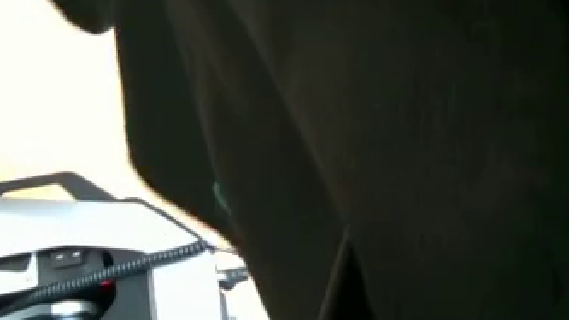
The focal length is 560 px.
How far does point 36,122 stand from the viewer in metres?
1.301

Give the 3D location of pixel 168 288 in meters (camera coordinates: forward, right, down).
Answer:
(0.920, -0.182, 0.206)

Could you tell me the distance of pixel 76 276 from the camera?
0.941m

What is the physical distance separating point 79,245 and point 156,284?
0.145m

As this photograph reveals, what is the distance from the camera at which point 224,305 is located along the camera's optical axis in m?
0.915

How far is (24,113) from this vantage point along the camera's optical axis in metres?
1.309

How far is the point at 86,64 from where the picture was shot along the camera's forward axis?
1.350 metres

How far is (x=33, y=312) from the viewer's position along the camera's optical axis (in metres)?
0.889

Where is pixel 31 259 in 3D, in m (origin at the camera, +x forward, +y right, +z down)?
(0.937, -0.393, 0.158)

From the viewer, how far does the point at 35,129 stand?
129.6cm

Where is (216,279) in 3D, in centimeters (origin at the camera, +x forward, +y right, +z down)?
(92.7, -10.8, 19.6)

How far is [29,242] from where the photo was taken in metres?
0.938

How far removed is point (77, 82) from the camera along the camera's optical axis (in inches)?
52.53
